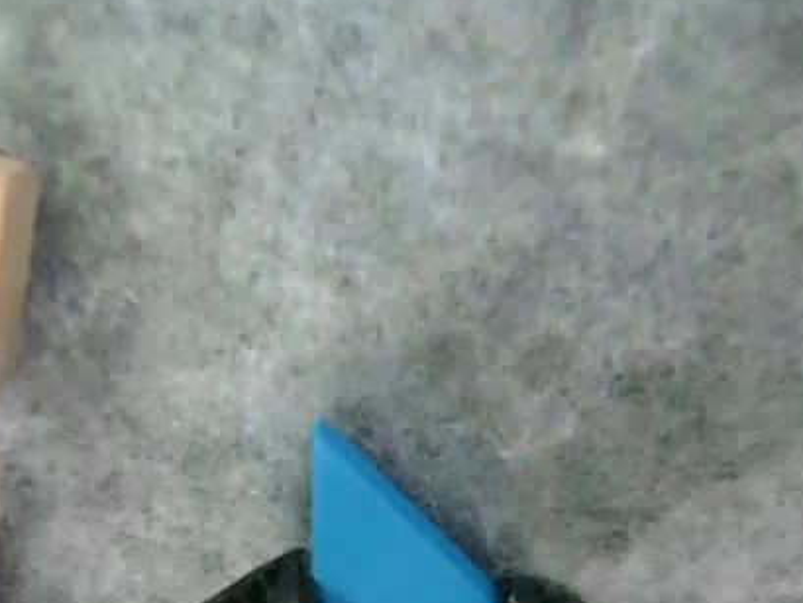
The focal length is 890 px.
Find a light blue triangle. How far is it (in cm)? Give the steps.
Position in the image: (383, 564)
Endpoints: (319, 588), (494, 584)
Apparent span = √((494 − 319)² + (588 − 584)²) = 175 px
Real span ≈ 2.2 cm
Distance = focal length × real span / apparent span = 890 × 2.2 / 175 = 11.2 cm
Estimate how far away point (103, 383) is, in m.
0.111
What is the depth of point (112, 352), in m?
0.109
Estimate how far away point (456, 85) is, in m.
0.095
